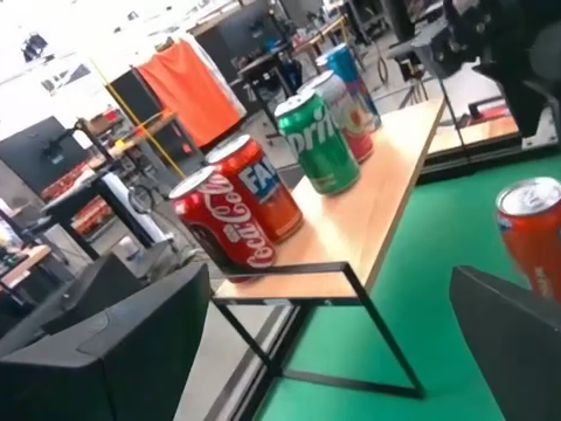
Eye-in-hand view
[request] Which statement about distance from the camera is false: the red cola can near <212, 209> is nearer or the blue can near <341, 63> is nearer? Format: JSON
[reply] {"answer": "the blue can is nearer"}
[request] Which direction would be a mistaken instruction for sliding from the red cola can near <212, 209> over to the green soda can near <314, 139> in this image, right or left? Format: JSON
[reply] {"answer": "left"}
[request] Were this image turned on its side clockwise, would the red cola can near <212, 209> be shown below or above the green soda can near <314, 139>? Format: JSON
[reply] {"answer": "above"}
